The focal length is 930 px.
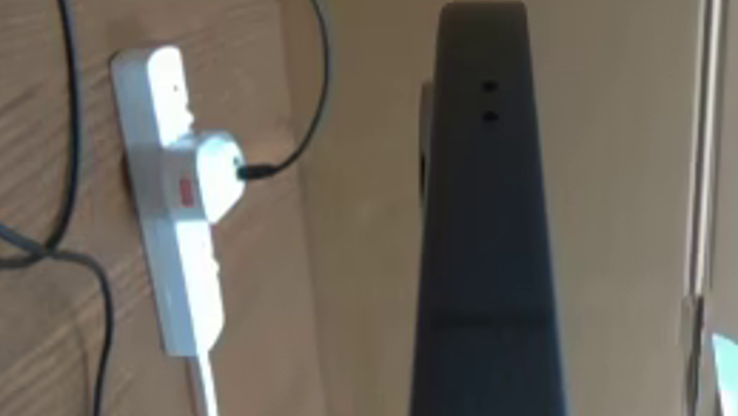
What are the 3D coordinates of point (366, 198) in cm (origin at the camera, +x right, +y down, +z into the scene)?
(0.0, -1.0, 102.8)

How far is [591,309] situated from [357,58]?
37.7 cm

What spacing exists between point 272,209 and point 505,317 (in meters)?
0.833

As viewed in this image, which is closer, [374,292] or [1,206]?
[1,206]

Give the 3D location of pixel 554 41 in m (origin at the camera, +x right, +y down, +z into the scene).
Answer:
(0.191, -0.170, 0.944)

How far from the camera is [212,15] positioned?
2.540 feet

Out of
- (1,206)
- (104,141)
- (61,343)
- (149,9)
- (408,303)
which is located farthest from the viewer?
(408,303)

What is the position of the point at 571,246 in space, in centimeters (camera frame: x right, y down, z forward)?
(22.4, 4.3, 100.7)

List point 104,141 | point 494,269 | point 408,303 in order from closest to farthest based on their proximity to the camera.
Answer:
point 494,269, point 104,141, point 408,303

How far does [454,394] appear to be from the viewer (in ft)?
0.264

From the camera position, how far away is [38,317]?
49.8 cm

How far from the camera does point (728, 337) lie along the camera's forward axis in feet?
3.316

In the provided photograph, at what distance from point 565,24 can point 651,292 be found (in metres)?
0.312

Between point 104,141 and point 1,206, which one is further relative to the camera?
point 104,141

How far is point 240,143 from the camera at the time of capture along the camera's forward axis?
0.832 meters

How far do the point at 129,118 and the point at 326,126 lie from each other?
426 mm

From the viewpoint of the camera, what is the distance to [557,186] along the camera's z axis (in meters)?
0.989

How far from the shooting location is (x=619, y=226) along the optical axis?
991mm

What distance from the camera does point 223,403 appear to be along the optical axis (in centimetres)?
76.3

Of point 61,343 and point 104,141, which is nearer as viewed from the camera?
point 61,343

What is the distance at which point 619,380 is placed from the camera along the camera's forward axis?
1049 millimetres

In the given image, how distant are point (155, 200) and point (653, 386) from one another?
0.671m

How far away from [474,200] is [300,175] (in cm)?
93.1
